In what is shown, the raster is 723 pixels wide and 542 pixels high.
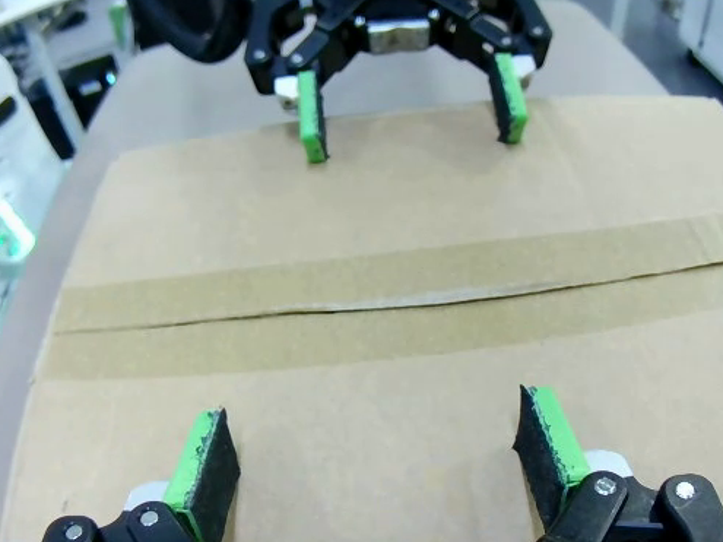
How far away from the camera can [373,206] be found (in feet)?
0.711

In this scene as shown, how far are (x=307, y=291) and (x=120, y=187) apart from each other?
0.409ft

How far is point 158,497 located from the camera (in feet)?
0.327

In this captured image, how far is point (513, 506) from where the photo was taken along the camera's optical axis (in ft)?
0.413

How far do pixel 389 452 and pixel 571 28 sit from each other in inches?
23.16

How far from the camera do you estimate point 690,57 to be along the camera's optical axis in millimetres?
2113

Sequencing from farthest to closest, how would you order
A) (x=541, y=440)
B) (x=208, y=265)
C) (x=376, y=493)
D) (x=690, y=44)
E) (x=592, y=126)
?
(x=690, y=44)
(x=592, y=126)
(x=208, y=265)
(x=376, y=493)
(x=541, y=440)

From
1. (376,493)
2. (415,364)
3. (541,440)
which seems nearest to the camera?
(541,440)

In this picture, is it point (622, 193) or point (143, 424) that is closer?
point (143, 424)

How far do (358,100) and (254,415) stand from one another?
1.230 feet

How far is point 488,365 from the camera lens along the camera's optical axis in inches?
6.46

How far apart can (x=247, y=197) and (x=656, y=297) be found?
171 millimetres

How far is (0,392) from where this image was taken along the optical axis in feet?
0.958

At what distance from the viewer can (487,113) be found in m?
0.255

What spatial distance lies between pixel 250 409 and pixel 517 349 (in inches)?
3.44

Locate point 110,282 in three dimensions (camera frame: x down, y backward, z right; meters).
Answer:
(0.004, -0.202, -0.103)

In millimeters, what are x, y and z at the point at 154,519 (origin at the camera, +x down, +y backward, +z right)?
(47, -88, -39)

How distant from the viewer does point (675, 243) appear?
7.46 inches

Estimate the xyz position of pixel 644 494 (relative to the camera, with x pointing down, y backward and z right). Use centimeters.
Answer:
(4.5, -9.1, 5.8)

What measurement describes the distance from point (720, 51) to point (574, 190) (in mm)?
2373

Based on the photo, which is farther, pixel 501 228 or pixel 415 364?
pixel 501 228

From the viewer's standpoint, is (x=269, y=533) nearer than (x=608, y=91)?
Yes

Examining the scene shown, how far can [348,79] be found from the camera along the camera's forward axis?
1.656 feet
